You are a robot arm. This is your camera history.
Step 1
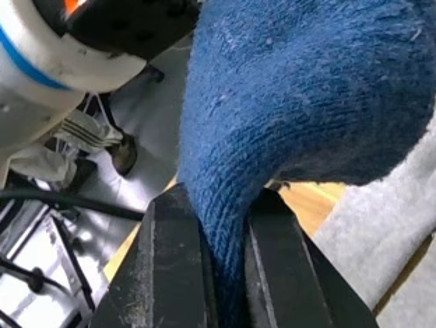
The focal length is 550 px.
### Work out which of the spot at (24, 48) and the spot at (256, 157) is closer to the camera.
The spot at (256, 157).

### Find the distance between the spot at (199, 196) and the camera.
About 8.2 centimeters.

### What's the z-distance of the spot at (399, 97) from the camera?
About 8.2 centimeters.

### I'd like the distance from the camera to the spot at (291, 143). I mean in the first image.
About 8.1 centimeters.

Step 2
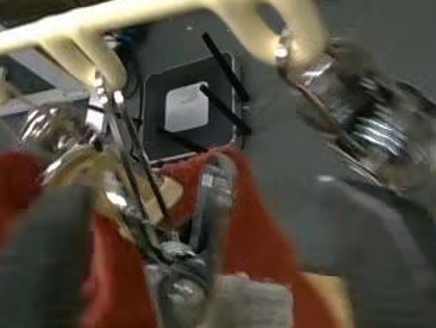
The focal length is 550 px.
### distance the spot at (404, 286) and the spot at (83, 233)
About 4.9 centimeters.

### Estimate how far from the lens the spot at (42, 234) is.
About 8.4 centimeters.

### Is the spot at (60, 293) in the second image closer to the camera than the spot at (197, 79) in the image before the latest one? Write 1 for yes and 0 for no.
1

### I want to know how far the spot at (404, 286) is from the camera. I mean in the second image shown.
About 7.9 centimeters.

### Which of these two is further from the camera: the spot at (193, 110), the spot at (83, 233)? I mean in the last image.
The spot at (193, 110).

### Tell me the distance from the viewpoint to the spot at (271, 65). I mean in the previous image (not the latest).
About 8.8 centimeters.

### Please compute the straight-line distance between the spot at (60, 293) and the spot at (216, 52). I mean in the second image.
About 98.7 centimeters.

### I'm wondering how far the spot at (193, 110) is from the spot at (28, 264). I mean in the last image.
About 107.3 centimeters.

